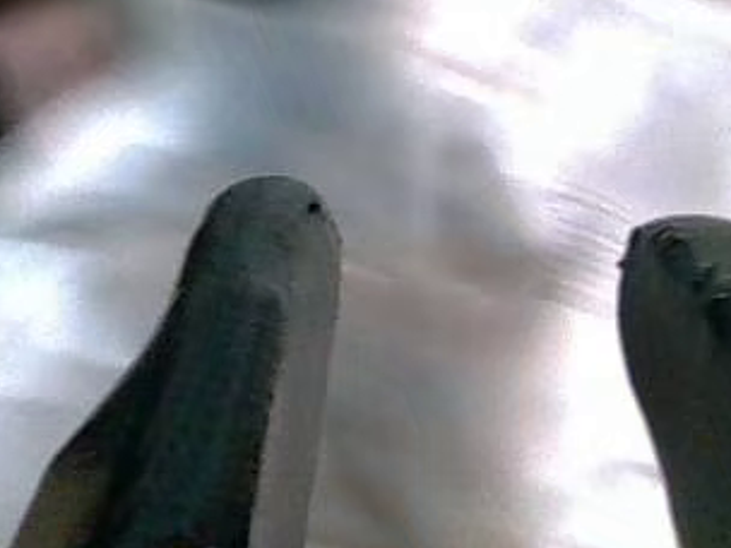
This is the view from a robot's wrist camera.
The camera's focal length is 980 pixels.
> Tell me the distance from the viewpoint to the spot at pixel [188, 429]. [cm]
6.4 cm
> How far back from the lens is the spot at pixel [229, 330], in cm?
7.1 cm
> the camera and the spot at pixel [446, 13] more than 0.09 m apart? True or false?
True
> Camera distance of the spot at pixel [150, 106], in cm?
20.5 cm
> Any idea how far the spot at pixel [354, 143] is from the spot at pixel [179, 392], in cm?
13.4 cm
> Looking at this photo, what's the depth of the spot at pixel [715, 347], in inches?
3.1 in
